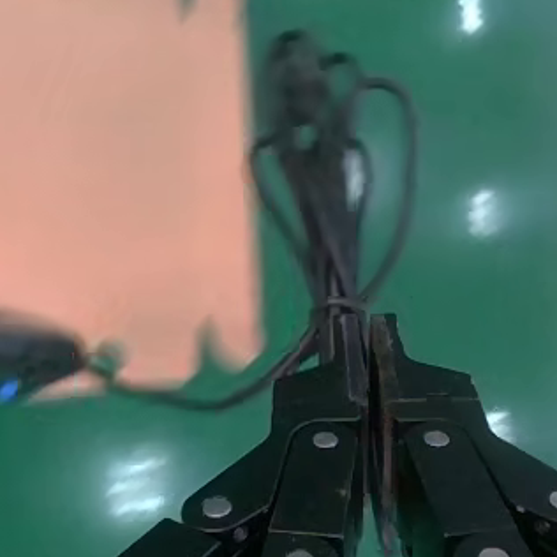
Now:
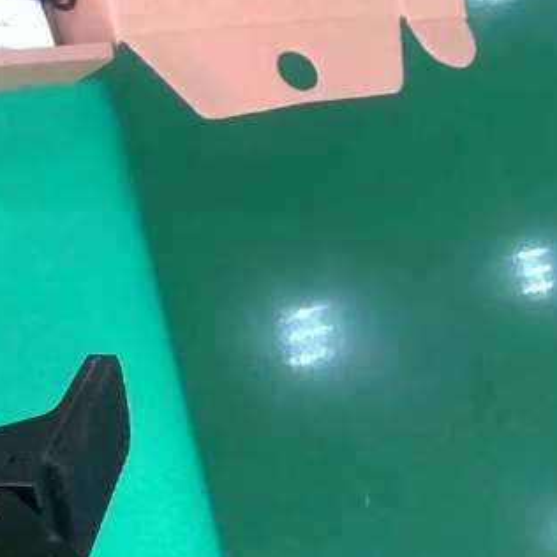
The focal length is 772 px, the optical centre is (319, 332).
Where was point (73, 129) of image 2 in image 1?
out of view
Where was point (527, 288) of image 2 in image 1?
hidden
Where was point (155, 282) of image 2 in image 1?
out of view
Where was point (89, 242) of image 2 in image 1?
out of view
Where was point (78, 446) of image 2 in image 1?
on the gripper
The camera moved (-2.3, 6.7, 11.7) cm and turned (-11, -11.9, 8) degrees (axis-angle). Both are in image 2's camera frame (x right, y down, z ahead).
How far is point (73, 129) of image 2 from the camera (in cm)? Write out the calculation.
Match in image 1: out of view, so can't triangulate
Estimated depth ~ 37.5 cm
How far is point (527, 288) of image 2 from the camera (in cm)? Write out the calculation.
Match in image 1: hidden, so can't triangulate
Estimated depth ~ 49.8 cm
